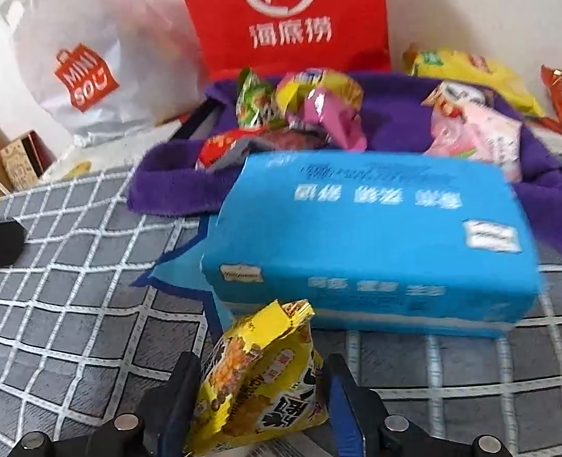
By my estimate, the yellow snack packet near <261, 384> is 9.5 centimetres from the camera.
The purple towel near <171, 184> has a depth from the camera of 23.0 centimetres.
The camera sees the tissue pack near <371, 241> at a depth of 12.9 centimetres.
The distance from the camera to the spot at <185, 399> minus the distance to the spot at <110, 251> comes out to -15.7 centimetres.
